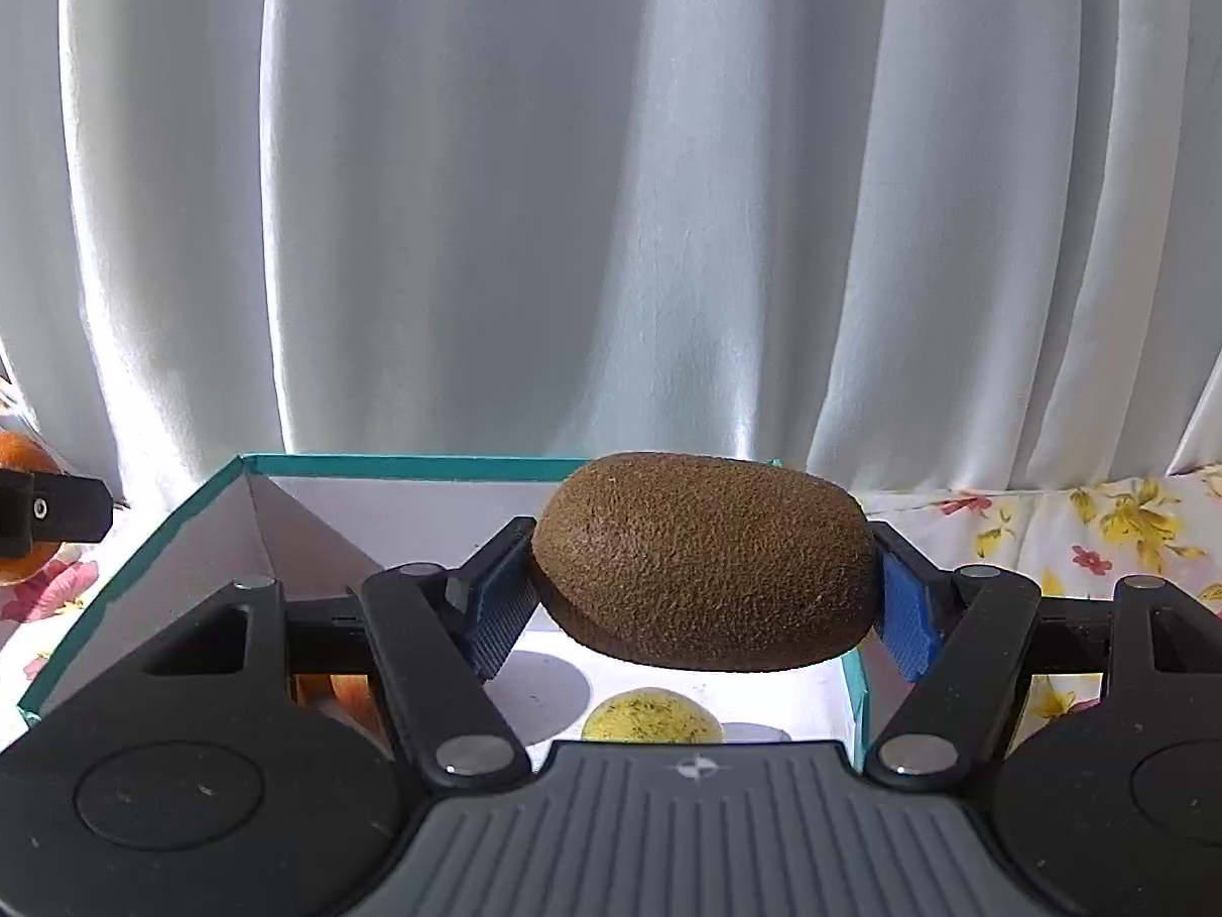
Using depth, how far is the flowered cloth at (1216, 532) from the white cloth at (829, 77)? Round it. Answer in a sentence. The flowered cloth at (1216, 532) and the white cloth at (829, 77) sit about 42 centimeters from each other.
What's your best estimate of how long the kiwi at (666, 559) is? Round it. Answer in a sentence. The object referred to as the kiwi at (666, 559) is roughly 6 centimeters long.
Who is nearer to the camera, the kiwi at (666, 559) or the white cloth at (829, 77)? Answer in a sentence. Of the kiwi at (666, 559) and the white cloth at (829, 77), the one in front from the camera's view is the kiwi.
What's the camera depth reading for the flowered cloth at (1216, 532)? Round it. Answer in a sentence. The flowered cloth at (1216, 532) sits 44 centimeters from the camera.
